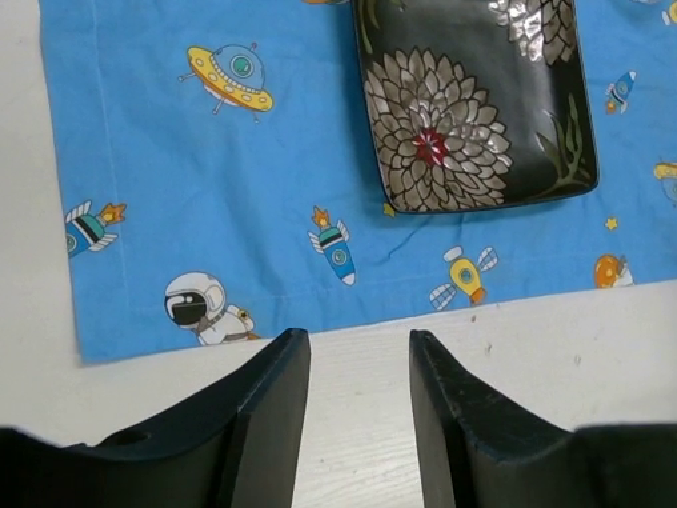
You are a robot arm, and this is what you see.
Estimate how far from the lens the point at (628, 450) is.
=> 3.1 cm.
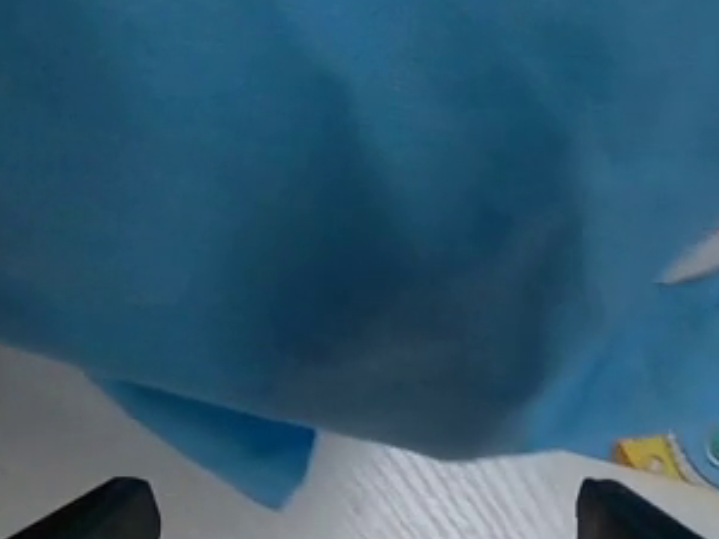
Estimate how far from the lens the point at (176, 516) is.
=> 17.3 cm.
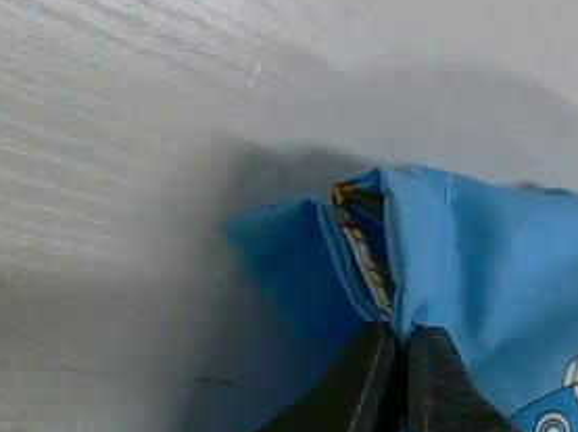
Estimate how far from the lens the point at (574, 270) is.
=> 17.1 cm.
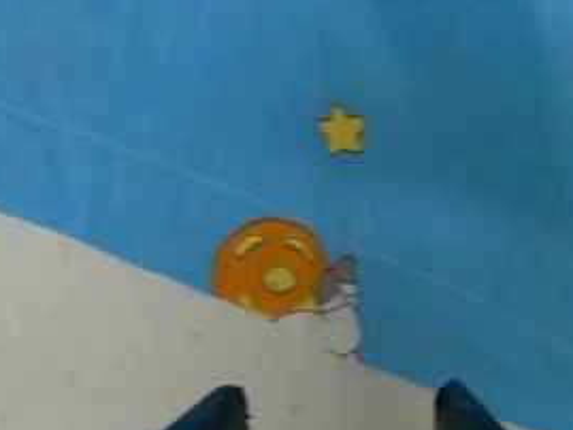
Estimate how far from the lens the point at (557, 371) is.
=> 19.7 cm.
